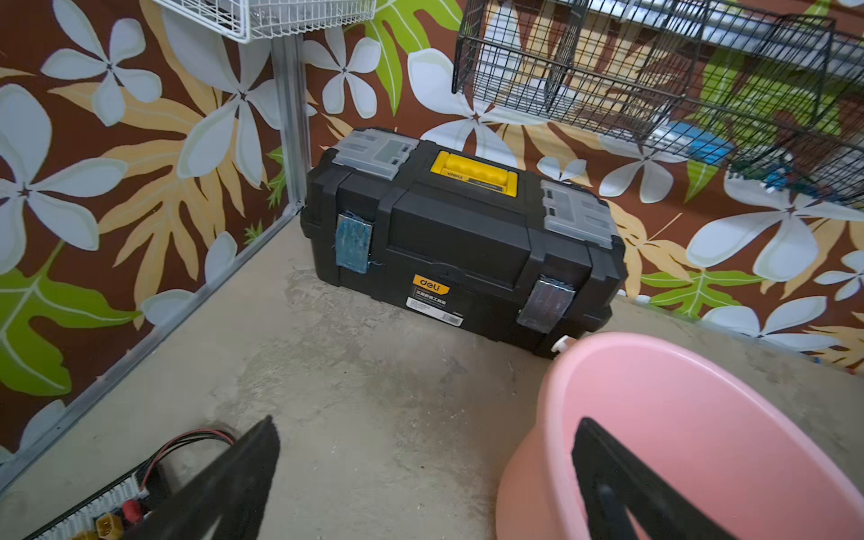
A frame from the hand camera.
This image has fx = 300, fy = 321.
finger-to-toolbox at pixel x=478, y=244 gap - 276 mm.
